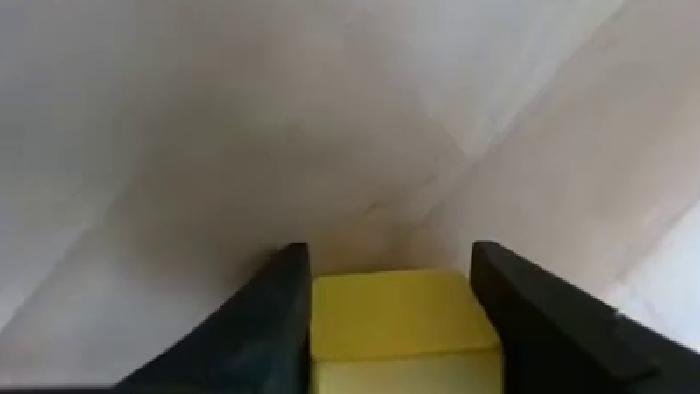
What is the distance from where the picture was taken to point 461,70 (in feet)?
0.352

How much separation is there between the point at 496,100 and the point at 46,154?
8.3 centimetres

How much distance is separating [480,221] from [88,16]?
83mm

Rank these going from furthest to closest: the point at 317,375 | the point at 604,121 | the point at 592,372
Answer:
the point at 604,121
the point at 317,375
the point at 592,372

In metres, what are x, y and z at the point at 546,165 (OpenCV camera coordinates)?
(0.041, -0.007, 0.118)

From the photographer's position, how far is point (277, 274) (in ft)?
0.291

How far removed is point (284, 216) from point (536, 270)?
0.046 m

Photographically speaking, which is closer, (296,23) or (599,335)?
(599,335)

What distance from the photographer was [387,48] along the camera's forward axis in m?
0.103

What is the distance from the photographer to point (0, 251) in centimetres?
9.8

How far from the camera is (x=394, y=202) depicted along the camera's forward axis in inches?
4.43

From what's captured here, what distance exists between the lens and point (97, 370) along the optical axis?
4.30 inches

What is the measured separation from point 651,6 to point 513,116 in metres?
0.035

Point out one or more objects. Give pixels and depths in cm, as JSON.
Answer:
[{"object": "small yellow block", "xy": [403, 365], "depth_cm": 8.6}]

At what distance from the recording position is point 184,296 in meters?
0.109

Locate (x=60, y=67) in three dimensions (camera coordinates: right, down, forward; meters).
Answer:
(-0.048, -0.021, 0.091)

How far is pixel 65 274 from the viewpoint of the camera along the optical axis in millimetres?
102

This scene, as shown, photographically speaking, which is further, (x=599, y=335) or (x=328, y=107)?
(x=328, y=107)
